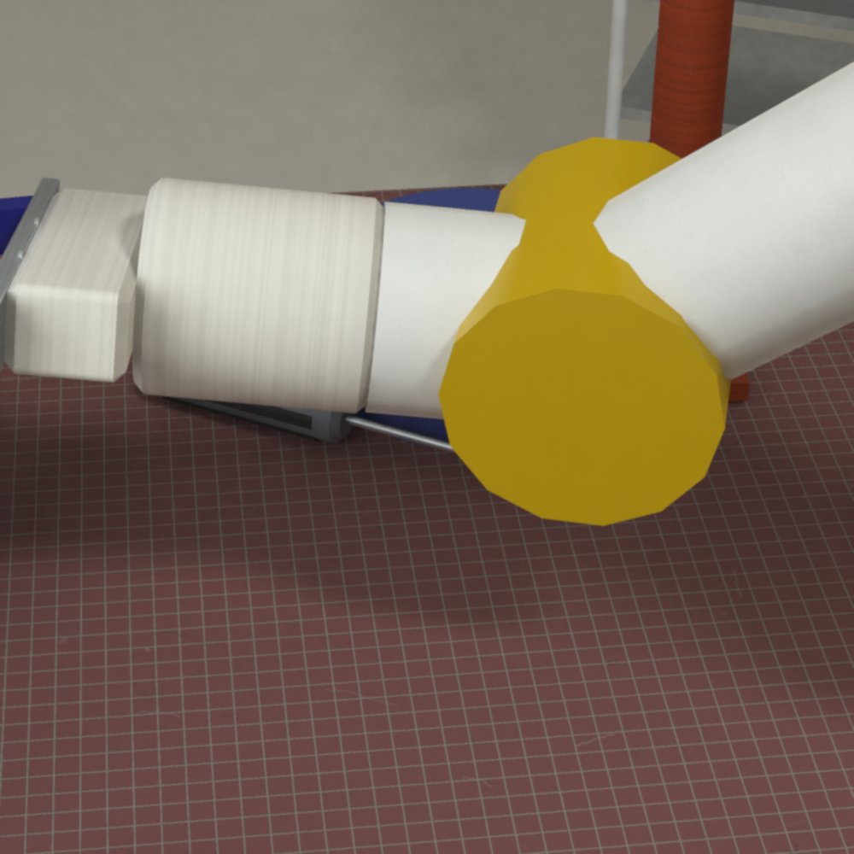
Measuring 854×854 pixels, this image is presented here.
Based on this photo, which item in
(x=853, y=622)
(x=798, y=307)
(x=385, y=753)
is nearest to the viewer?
(x=798, y=307)

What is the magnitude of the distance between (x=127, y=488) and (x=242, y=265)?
0.568 feet

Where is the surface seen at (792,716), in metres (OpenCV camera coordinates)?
(0.117, 0.092, 0.725)

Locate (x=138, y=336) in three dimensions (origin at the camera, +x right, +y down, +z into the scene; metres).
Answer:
(-0.086, -0.027, 0.673)

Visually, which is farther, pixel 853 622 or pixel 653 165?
pixel 853 622

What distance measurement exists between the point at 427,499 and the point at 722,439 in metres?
0.117

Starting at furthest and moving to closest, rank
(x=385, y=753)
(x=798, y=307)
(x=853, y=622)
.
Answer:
(x=853, y=622) → (x=385, y=753) → (x=798, y=307)

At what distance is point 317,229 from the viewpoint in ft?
2.221

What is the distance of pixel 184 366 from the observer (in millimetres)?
679

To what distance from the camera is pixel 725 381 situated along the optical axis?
674mm

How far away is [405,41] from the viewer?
10.175ft

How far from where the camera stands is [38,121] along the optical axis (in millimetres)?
2903

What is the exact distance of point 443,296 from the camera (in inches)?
26.54

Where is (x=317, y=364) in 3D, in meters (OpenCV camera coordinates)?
(-0.033, -0.019, 0.677)

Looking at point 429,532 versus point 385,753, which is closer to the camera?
point 385,753

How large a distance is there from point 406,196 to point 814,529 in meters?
0.214

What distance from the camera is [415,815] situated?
688 millimetres

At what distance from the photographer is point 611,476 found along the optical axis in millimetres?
683

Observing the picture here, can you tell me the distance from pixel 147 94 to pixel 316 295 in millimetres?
2354

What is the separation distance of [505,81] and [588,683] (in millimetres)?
2335

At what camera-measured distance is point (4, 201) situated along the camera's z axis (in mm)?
740

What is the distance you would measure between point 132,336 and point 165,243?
0.097 feet
